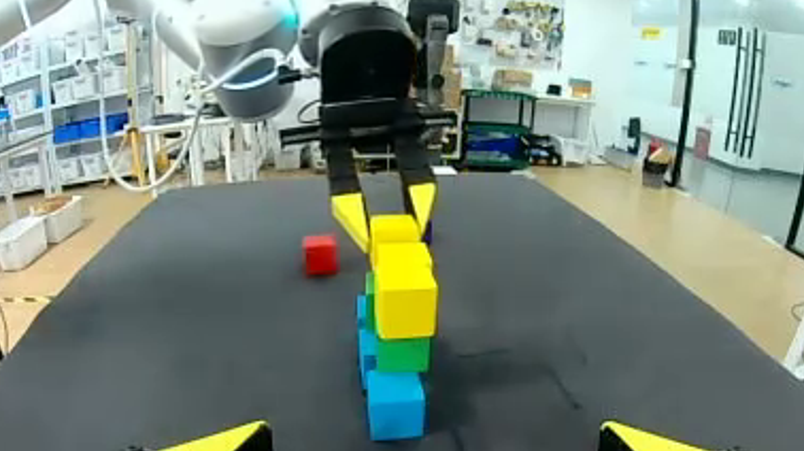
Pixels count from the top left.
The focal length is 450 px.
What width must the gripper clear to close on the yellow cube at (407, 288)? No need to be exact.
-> 3 centimeters
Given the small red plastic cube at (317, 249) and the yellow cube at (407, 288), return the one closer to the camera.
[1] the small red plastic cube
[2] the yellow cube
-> [2]
